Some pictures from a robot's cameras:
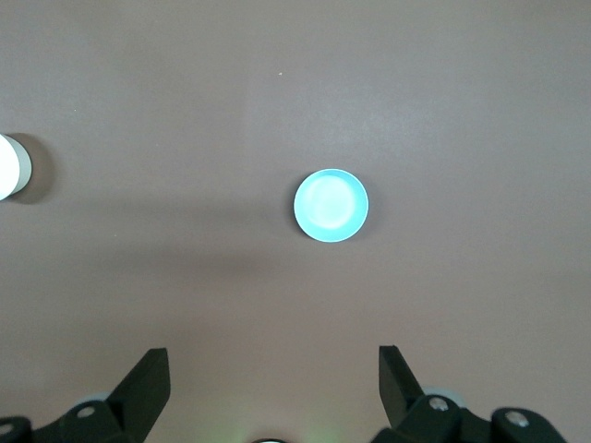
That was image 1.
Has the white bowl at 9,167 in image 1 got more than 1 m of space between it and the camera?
no
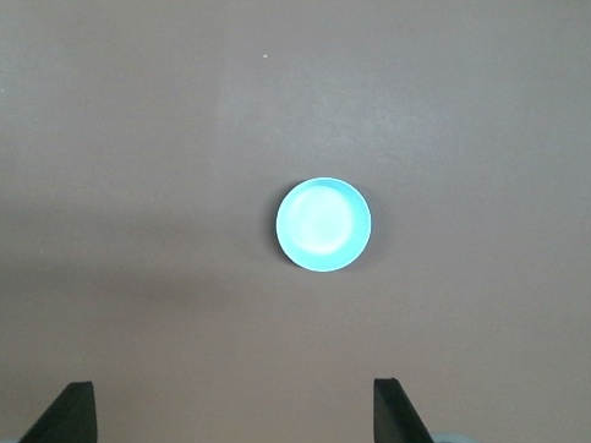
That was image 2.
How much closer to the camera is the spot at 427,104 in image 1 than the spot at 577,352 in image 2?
0.105 m
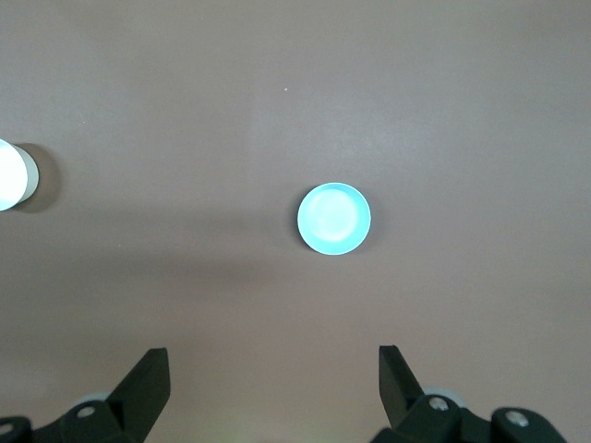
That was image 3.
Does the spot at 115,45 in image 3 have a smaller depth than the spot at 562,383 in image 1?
yes
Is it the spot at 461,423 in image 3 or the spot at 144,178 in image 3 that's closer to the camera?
the spot at 461,423 in image 3
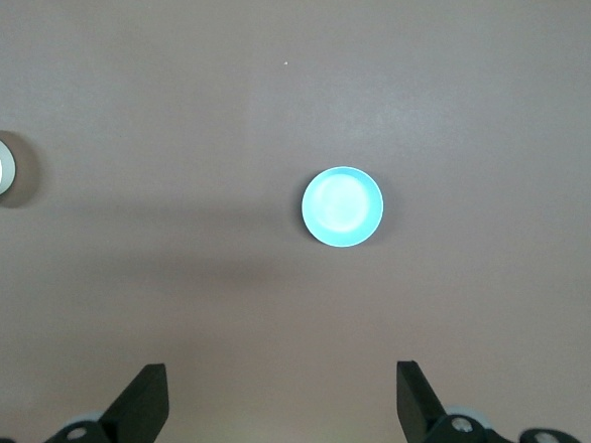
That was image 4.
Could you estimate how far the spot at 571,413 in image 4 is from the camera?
0.666 m
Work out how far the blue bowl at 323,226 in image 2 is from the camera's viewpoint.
0.634 m
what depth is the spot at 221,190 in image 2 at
0.626 m
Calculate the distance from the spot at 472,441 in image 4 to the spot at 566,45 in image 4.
0.669 m
